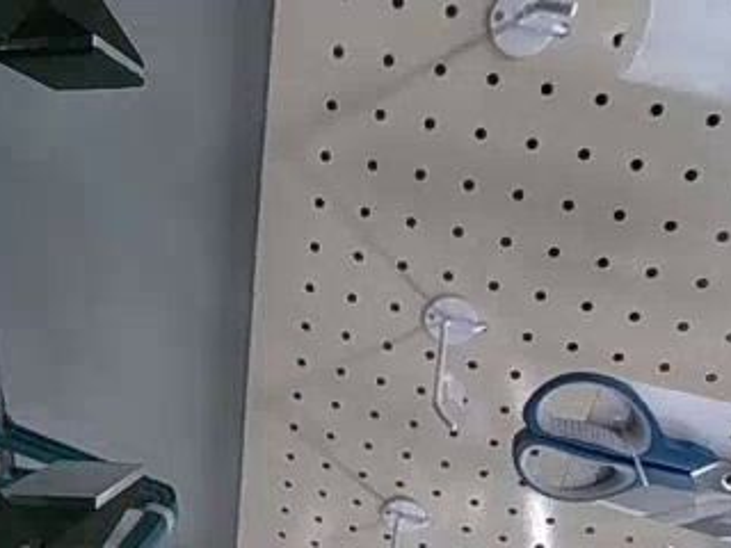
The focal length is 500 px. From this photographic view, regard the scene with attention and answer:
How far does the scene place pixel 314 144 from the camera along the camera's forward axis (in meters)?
0.298

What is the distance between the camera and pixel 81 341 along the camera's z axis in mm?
437

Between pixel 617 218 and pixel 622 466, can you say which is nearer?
pixel 622 466

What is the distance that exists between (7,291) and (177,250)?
0.570ft

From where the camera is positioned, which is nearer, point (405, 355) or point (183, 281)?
point (405, 355)

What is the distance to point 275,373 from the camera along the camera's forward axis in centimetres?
36.1

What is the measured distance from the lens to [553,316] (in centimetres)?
30.2

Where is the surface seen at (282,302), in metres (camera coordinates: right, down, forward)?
(-0.056, 0.019, 0.340)

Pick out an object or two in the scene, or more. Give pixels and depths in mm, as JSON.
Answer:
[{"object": "bare hook", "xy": [448, 323], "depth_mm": 312}]

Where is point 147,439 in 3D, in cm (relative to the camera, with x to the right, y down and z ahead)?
(-20.0, 15.3, 46.4)

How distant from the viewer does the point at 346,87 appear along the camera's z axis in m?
0.282

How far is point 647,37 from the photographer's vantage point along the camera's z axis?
6.15 inches

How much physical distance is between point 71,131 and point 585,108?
1.132 ft

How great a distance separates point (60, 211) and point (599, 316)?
39.7cm

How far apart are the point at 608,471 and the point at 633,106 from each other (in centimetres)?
18.8

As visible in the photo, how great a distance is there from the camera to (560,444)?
231 millimetres

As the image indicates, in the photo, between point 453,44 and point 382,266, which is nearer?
point 453,44

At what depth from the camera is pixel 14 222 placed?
1.332 ft
